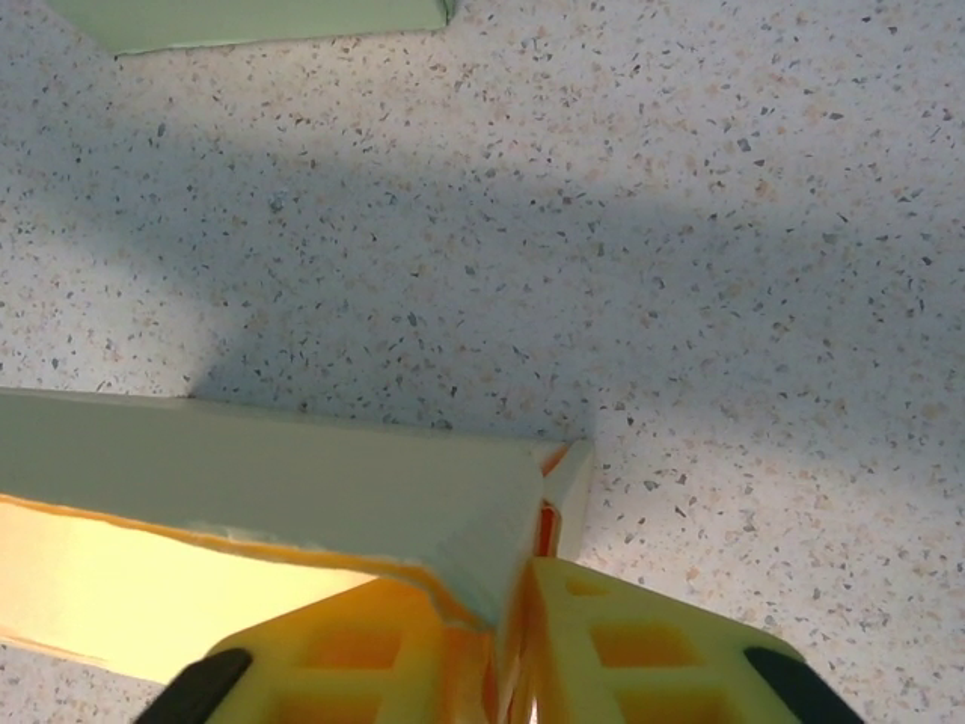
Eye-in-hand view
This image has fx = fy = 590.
**Does the TCP fall short of the paper box at [125, 26] after 11 centimetres along its heading?
1) Yes 2) No**
1

**sideways and vertical correction to aim the gripper at the paper box at [125, 26]?
1) right: 14.0 centimetres, down: 9.1 centimetres 2) left: 14.0 centimetres, down: 9.1 centimetres 3) right: 14.0 centimetres, up: 9.1 centimetres 4) left: 14.0 centimetres, up: 9.1 centimetres**
4

